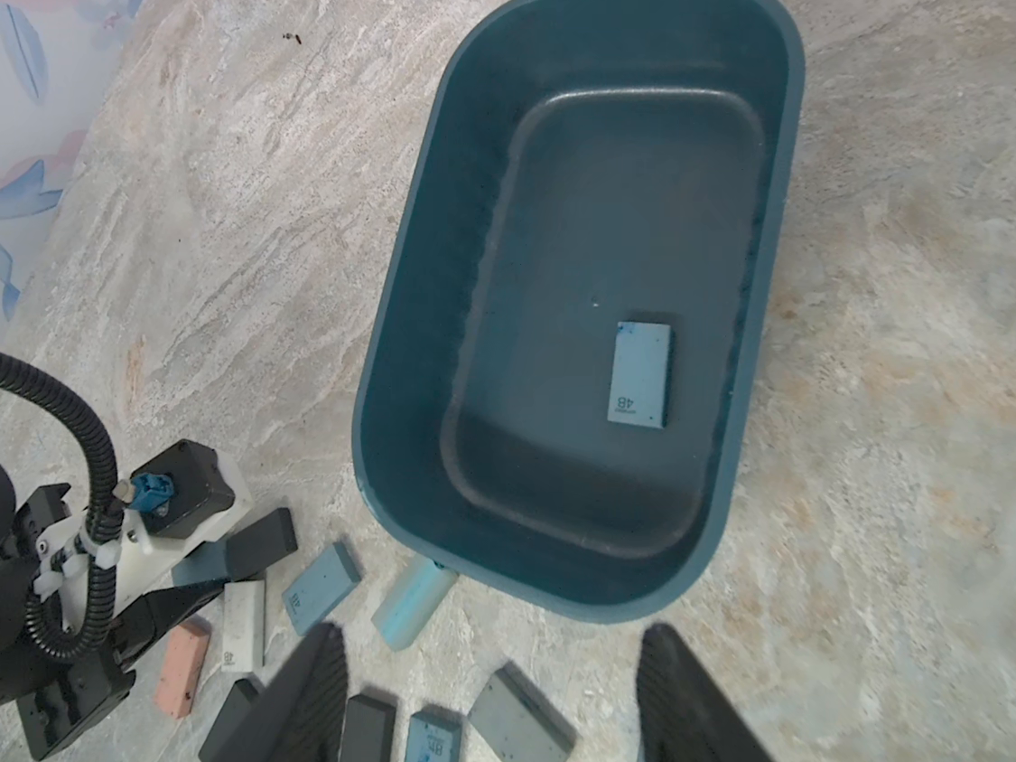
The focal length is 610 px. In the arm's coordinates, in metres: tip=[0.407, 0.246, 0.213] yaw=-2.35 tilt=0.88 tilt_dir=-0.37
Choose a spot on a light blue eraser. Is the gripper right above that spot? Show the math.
Light blue eraser: pixel (327, 579)
Spot straight below the gripper: (661, 589)
Gap right in the picture ~ -0.190 m
Gap up in the picture ~ -0.007 m
Picture right, in the arm's axes = (cos(yaw), sin(yaw)) = (cos(-2.35), sin(-2.35)) = (-0.703, -0.711)
Picture up, in the arm's axes = (-sin(yaw), cos(yaw)) = (0.711, -0.703)
Move = gap right * picture right + gap up * picture up = -0.190 * (-0.703, -0.711) + (-0.007) * (0.711, -0.703) = (0.129, 0.140) m
New position = tip + move = (0.407, 0.246) + (0.129, 0.140) = (0.536, 0.386) m
Length of the move = sqrt(0.129**2 + 0.140**2) = 0.190 m
Lined up (within 0.02 m)? 0.190 >= 0.02, so no
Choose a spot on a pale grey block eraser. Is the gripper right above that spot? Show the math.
Pale grey block eraser: pixel (646, 339)
Spot straight below the gripper: (661, 589)
Gap right in the picture ~ -0.009 m
Gap up in the picture ~ 0.096 m
Picture right, in the arm's axes = (cos(yaw), sin(yaw)) = (cos(-2.35), sin(-2.35)) = (-0.703, -0.711)
Picture up, in the arm's axes = (-sin(yaw), cos(yaw)) = (0.711, -0.703)
Move = gap right * picture right + gap up * picture up = -0.009 * (-0.703, -0.711) + 0.096 * (0.711, -0.703) = (0.075, -0.061) m
New position = tip + move = (0.407, 0.246) + (0.075, -0.061) = (0.482, 0.185) m
Length of the move = sqrt(0.075**2 + (-0.061)**2) = 0.097 m
Lined up (within 0.02 m)? 0.097 >= 0.02, so no
